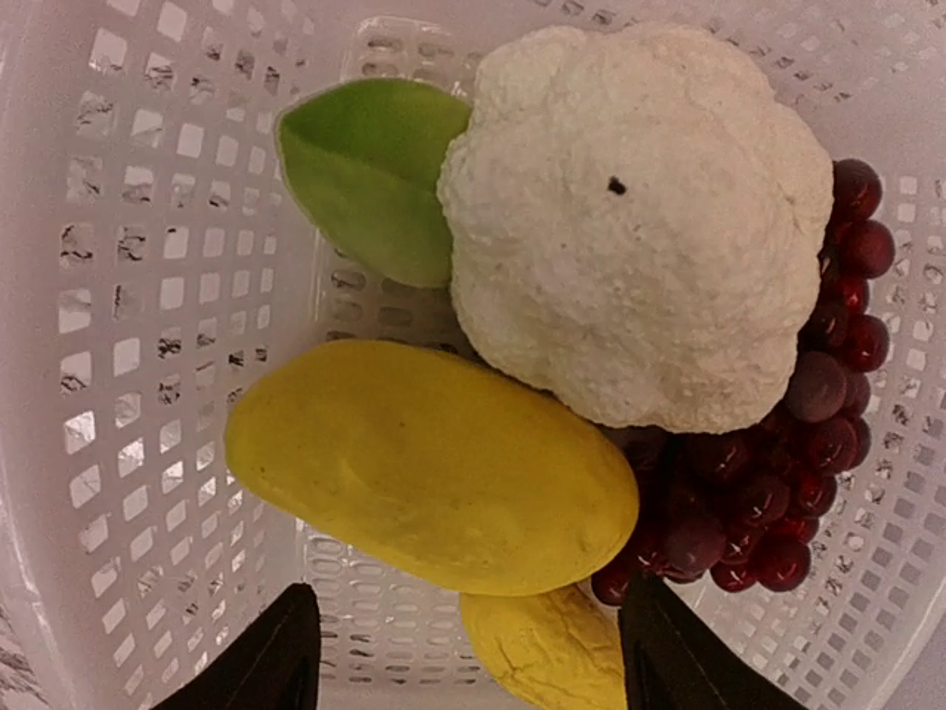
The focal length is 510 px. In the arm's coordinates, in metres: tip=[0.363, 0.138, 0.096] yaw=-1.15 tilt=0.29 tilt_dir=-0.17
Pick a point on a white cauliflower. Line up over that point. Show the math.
White cauliflower: pixel (636, 207)
Spot straight below the gripper: (448, 544)
Gap right in the picture ≈ 0.034 m
Gap up in the picture ≈ 0.078 m
Picture right, in the arm's axes = (cos(yaw), sin(yaw)) = (cos(-1.15), sin(-1.15)) = (0.408, -0.913)
Picture up, in the arm's axes = (-sin(yaw), cos(yaw)) = (0.913, 0.408)
Move = gap right · picture right + gap up · picture up = 0.034 · (0.408, -0.913) + 0.078 · (0.913, 0.408) = (0.085, 0.001) m
Goal = tip + move = (0.363, 0.138) + (0.085, 0.001) = (0.448, 0.139) m
Length of the move = √(0.085² + 0.001²) = 0.085 m
Lined up before moving (within 0.02 m)? 0.085 ≥ 0.02, so no
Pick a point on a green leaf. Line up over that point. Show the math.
Green leaf: pixel (362, 169)
Spot straight below the gripper: (448, 544)
Gap right in the picture ≈ -0.017 m
Gap up in the picture ≈ 0.087 m
Picture right, in the arm's axes = (cos(yaw), sin(yaw)) = (cos(-1.15), sin(-1.15)) = (0.408, -0.913)
Picture up, in the arm's axes = (-sin(yaw), cos(yaw)) = (0.913, 0.408)
Move = gap right · picture right + gap up · picture up = -0.017 · (0.408, -0.913) + 0.087 · (0.913, 0.408) = (0.072, 0.051) m
Goal = tip + move = (0.363, 0.138) + (0.072, 0.051) = (0.435, 0.189) m
Length of the move = √(0.072² + 0.051²) = 0.088 m
Lined up before moving (within 0.02 m)? 0.088 ≥ 0.02, so no
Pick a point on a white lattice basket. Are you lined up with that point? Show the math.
White lattice basket: pixel (135, 252)
Spot straight below the gripper: (448, 544)
Gap right in the picture ≈ -0.058 m
Gap up in the picture ≈ 0.072 m
Picture right, in the arm's axes = (cos(yaw), sin(yaw)) = (cos(-1.15), sin(-1.15)) = (0.408, -0.913)
Picture up, in the arm's axes = (-sin(yaw), cos(yaw)) = (0.913, 0.408)
Move = gap right · picture right + gap up · picture up = -0.058 · (0.408, -0.913) + 0.072 · (0.913, 0.408) = (0.042, 0.082) m
Goal = tip + move = (0.363, 0.138) + (0.042, 0.082) = (0.405, 0.220) m
Length of the move = √(0.042² + 0.082²) = 0.092 m
Lined up (within 0.02 m)? 0.092 ≥ 0.02, so no
